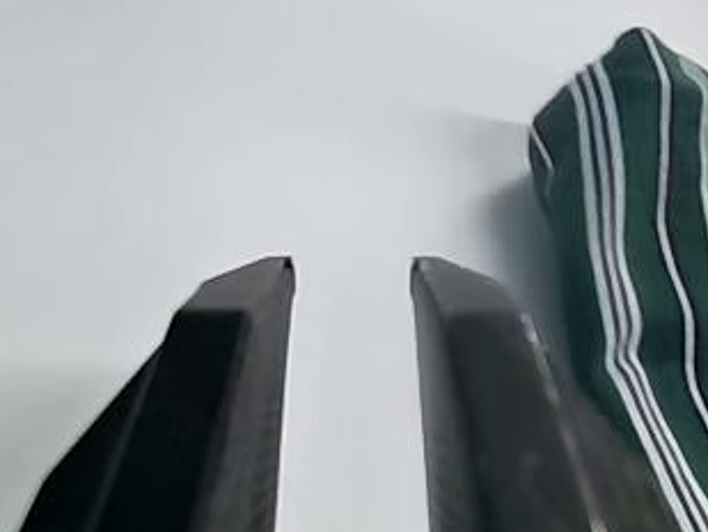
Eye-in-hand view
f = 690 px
Query: How far is the spot at pixel (427, 166) from me, looking through this camera? (Unit: cm) Return JSON.
Result: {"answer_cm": 18.8}
Query: How far is the spot at pixel (255, 326) from where the picture was taken? (Unit: cm) Return JSON.
Result: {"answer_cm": 7.3}
Query: Give me the direct distance from the spot at pixel (544, 189) to the spot at pixel (200, 257). (Unit: cm) Return JSON.
Result: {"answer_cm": 10.3}
Query: How far is the spot at pixel (200, 257) from me, looking through this camera? (Unit: cm) Return JSON.
Result: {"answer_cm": 14.0}
